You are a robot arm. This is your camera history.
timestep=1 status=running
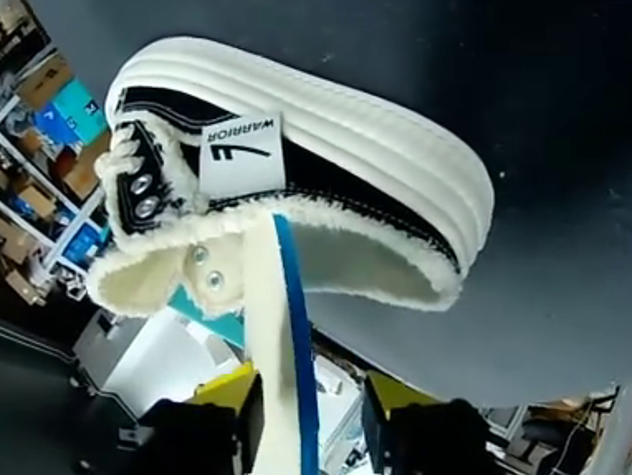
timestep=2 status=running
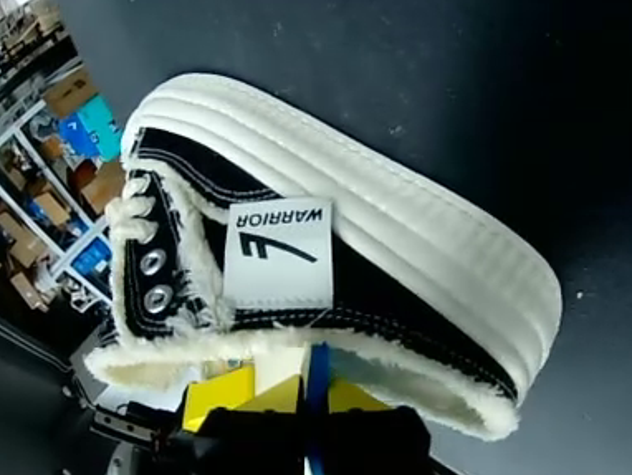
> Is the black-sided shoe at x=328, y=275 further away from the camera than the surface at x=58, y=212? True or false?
false
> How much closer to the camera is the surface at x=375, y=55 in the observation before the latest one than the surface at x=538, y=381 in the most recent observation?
1.2in
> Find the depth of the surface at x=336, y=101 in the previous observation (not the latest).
5.1in
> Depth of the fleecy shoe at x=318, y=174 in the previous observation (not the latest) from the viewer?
4.8in
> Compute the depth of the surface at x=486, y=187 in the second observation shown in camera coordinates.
3.8in
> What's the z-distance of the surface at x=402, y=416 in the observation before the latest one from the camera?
3.0in
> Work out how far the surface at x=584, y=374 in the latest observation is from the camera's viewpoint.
4.4in
